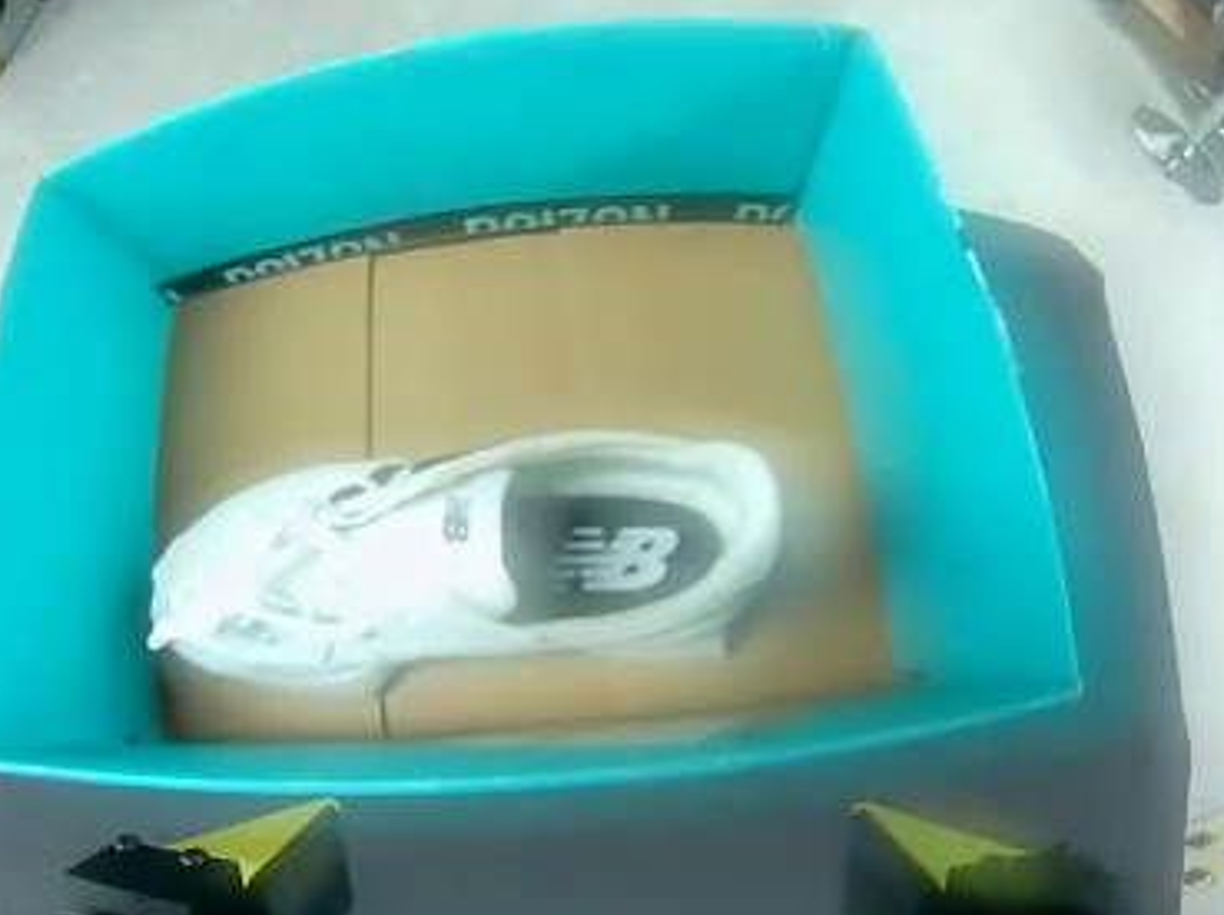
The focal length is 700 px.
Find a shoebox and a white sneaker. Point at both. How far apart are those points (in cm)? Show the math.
Shoebox: pixel (681, 230), depth ≈ 36.6 cm
White sneaker: pixel (330, 578), depth ≈ 25.0 cm
Gap across the image ≈ 24.4 cm
Depth gap = 36.6 − 25.0 = 11.6 cm
Distance = √(gap across the image² + depth gap²) = √(24.4² + 11.6²) = 27.0 cm
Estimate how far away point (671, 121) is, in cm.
28.5
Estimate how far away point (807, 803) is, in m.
0.33
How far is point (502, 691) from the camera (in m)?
0.33
